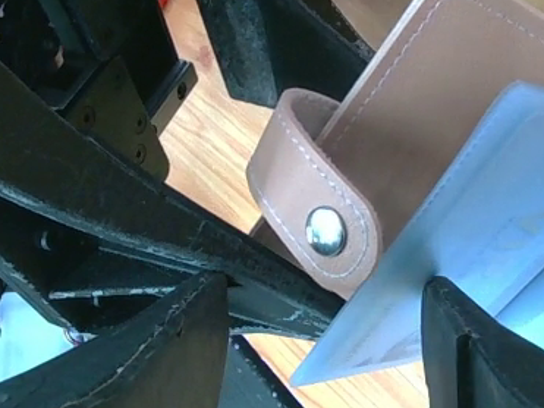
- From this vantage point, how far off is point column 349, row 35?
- The camera is 17.7cm from point column 349, row 35.
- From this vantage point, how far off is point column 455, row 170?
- The camera is 10.6cm from point column 455, row 170.
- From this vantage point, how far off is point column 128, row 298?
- The camera is 16.6cm from point column 128, row 298.
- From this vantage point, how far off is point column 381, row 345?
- The camera is 15.6cm from point column 381, row 345.
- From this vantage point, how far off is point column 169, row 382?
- The camera is 10.2cm from point column 169, row 382.
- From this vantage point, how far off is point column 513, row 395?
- The camera is 7.2cm from point column 513, row 395.
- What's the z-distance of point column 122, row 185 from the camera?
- Estimated at 13.5cm.
